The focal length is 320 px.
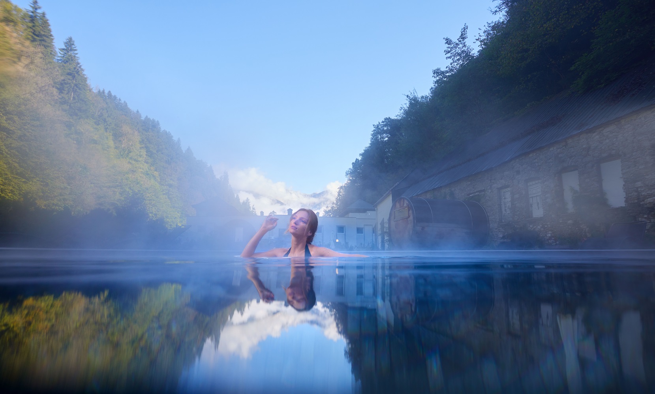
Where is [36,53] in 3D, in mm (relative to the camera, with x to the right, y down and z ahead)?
(-23047, -11367, 25656)

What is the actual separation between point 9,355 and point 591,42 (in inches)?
781

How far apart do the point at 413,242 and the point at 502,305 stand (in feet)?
34.9

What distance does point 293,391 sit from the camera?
43 cm

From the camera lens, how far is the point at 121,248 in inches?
904

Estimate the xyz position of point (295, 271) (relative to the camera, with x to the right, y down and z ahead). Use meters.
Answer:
(-0.19, 0.45, 1.95)

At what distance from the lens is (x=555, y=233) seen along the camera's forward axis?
10398 mm

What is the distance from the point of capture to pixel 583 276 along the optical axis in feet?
5.42

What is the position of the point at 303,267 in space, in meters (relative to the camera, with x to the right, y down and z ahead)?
(-0.17, 0.50, 2.32)

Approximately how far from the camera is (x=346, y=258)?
13.6 feet

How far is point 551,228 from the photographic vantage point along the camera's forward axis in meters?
10.6

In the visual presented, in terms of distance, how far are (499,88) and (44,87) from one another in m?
31.6

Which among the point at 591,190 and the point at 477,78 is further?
the point at 477,78

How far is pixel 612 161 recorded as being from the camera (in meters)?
8.86

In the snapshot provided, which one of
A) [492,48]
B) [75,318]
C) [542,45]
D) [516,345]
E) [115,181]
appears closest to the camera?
[516,345]

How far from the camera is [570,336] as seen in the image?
0.61 meters

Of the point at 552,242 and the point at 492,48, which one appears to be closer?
the point at 552,242

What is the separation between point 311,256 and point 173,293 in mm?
3425

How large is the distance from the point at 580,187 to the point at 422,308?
37.5 ft

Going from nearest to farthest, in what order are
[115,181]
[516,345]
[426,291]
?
[516,345], [426,291], [115,181]

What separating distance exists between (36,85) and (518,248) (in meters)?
31.3

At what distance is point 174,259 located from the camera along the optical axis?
4.37 m

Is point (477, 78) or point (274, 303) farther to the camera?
point (477, 78)
